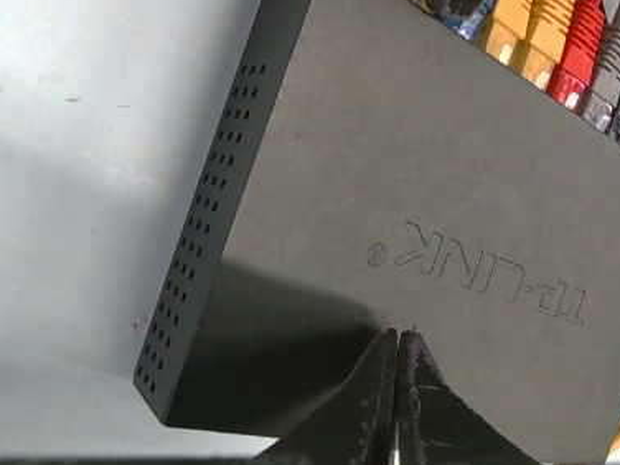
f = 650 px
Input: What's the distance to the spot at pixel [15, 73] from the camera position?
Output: 130 mm
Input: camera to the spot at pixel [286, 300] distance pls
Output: 137 mm
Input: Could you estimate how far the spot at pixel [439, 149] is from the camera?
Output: 150 mm
